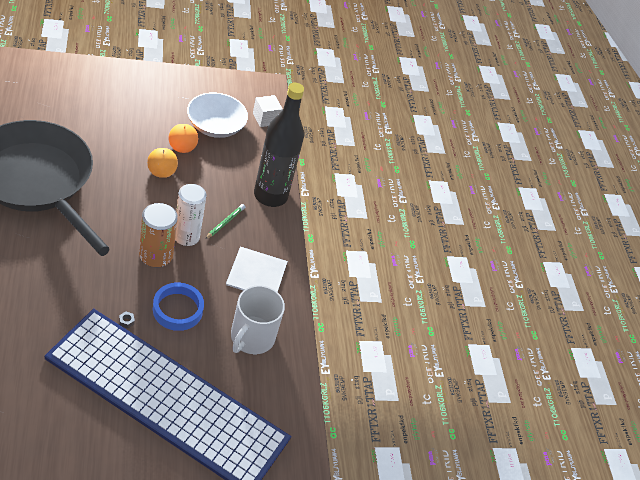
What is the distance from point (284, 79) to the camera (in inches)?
84.88

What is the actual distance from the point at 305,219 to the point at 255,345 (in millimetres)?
1462

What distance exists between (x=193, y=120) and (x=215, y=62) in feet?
5.19

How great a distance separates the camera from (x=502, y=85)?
377.9cm

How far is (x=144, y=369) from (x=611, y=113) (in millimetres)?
2875

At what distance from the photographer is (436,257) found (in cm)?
305.2

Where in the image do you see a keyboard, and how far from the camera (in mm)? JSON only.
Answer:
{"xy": [168, 399], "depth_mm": 1512}

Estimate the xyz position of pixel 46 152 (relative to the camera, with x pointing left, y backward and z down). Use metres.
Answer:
(0.575, -1.836, -0.184)

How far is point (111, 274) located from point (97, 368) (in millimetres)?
221

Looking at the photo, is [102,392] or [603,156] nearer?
[102,392]

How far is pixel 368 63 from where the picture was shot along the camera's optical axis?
12.088 ft

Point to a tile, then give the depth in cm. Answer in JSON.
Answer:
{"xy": [256, 270], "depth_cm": 174.8}

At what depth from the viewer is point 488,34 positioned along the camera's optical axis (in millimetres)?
4009

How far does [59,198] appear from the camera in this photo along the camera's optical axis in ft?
5.79

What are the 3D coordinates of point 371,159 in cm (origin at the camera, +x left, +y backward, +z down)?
(-19.5, -330.6, -30.5)

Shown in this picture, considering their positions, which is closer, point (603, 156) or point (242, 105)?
point (242, 105)

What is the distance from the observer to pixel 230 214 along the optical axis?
1.82 m

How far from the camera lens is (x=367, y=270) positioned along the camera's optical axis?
2.95 metres

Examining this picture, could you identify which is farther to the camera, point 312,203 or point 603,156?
point 603,156
